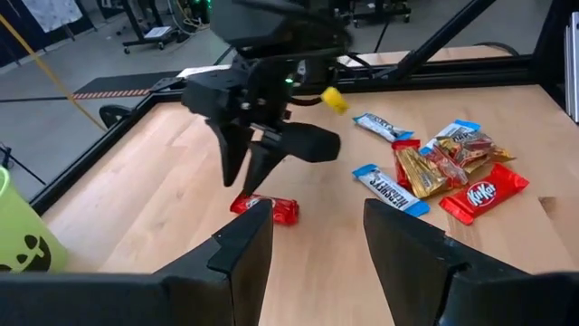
Query: What distance separates the red KitKat located at x=483, y=192 from the camera?
Result: 0.314 m
Query: What distance separates the red candy bar located at x=285, y=212 from the camera?
Result: 0.335 m
Query: What distance separates the spot at x=278, y=223 from the camera?
Result: 0.341 m
Query: What distance separates the spot at x=186, y=248 from the camera?
Result: 0.335 m
Query: What distance separates the spot at x=411, y=269 from the camera?
Result: 0.073 m
Query: What distance separates the spot at x=375, y=44 from the camera?
Result: 2.957 m
Query: How much distance separates the camera from the spot at x=380, y=120?
Result: 0.445 m
